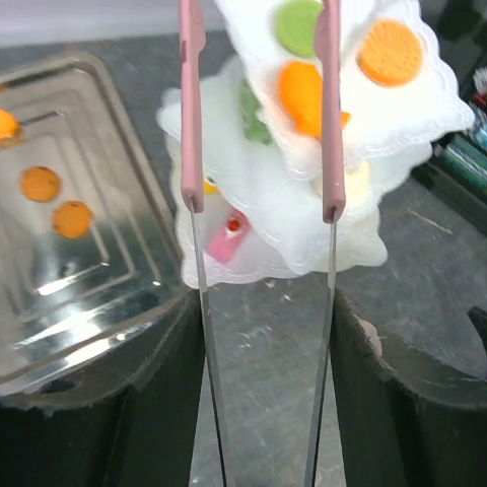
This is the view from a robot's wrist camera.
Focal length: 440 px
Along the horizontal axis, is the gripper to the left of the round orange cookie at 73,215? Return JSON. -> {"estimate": false}
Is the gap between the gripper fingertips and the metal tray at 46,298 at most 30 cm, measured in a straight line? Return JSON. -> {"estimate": false}
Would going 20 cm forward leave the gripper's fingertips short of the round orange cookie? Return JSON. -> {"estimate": true}
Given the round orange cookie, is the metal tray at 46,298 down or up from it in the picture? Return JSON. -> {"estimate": "down"}
